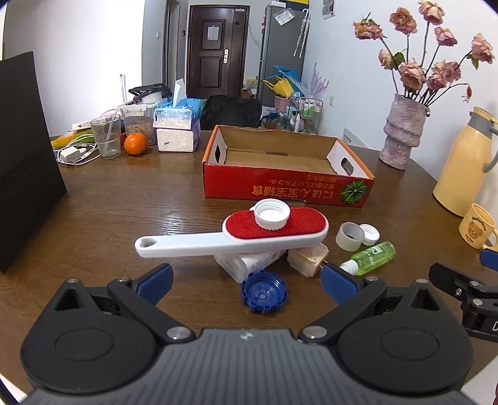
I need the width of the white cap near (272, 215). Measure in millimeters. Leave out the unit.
43
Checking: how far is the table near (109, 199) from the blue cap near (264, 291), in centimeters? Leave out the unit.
34.1
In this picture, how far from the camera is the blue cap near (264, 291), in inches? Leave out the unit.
10.4
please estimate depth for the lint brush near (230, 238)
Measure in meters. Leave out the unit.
0.260
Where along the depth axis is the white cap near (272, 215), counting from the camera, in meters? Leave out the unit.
0.267
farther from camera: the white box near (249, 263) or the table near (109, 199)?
table
